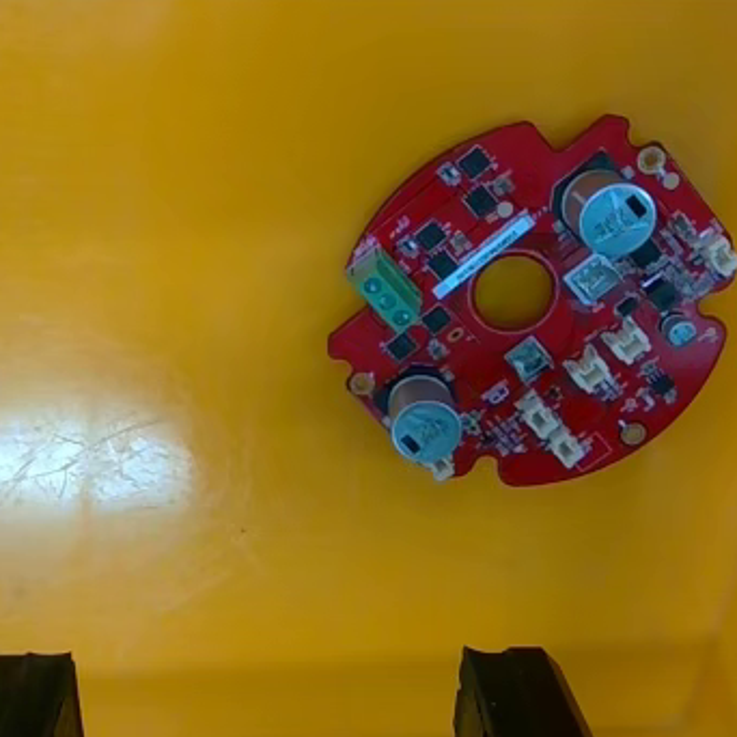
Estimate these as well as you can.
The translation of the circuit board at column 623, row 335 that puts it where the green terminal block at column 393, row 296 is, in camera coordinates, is 5.5 cm left, 0.9 cm up and 0.5 cm back.
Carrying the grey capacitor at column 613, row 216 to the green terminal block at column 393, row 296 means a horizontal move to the left in the frame.
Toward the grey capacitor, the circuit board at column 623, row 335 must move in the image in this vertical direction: up.
